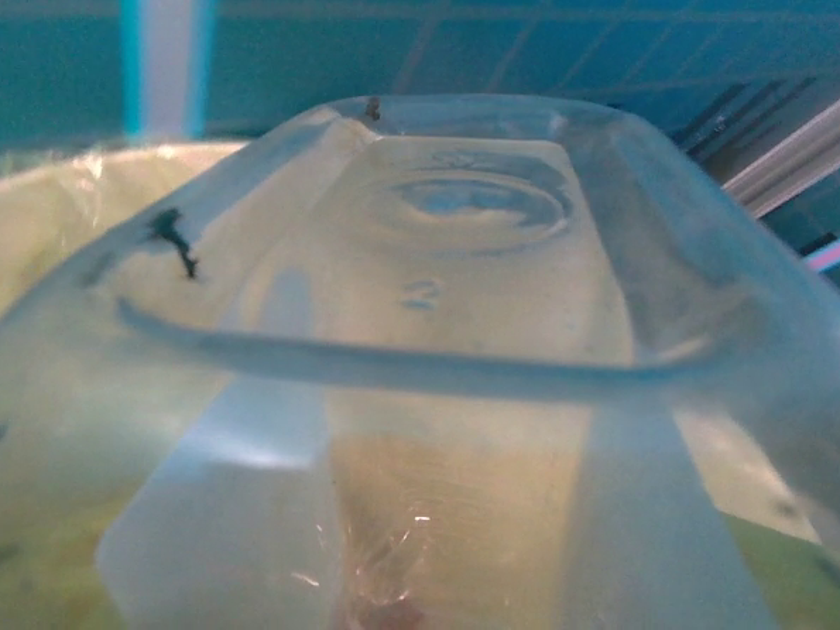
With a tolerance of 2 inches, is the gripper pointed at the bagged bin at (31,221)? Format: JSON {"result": false}
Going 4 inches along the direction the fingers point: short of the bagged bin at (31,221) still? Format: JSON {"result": false}
